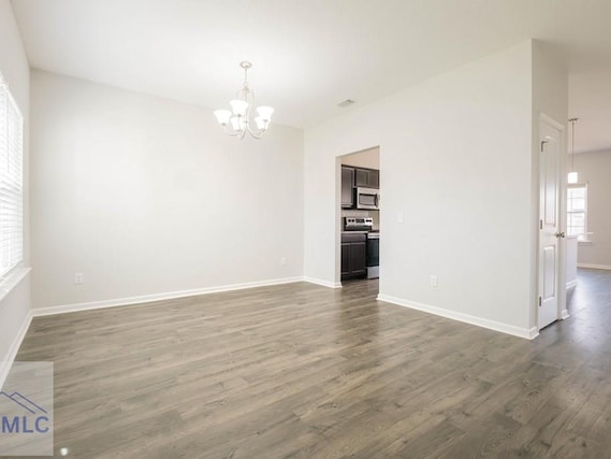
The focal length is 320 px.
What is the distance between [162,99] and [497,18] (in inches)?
151

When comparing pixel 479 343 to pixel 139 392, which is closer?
pixel 139 392

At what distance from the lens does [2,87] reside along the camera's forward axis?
2239 mm

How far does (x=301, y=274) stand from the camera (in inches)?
229

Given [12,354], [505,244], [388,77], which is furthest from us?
[388,77]

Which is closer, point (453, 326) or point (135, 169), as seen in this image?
point (453, 326)

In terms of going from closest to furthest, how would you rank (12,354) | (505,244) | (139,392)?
(139,392), (12,354), (505,244)

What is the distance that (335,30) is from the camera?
2.83 metres

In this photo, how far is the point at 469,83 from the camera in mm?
3398

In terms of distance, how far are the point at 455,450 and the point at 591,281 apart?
619 centimetres

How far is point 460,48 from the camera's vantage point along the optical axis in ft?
10.2

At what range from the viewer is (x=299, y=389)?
2052 millimetres

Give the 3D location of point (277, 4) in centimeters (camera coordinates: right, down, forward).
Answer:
(-22, -173, 250)

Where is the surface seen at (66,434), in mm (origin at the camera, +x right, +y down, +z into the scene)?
(-1181, 1010, 1578)

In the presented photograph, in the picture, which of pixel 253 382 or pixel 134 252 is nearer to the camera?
pixel 253 382

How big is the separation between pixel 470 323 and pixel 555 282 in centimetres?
101

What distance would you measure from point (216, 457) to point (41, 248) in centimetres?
339

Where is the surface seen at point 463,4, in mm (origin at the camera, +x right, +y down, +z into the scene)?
(1196, -1704, 2490)

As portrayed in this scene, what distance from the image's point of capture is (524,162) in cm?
299

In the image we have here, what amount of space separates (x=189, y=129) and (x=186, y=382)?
3.51 meters

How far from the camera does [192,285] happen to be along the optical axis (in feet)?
15.1

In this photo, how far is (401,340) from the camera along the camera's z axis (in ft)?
9.58

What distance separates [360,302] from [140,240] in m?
2.98
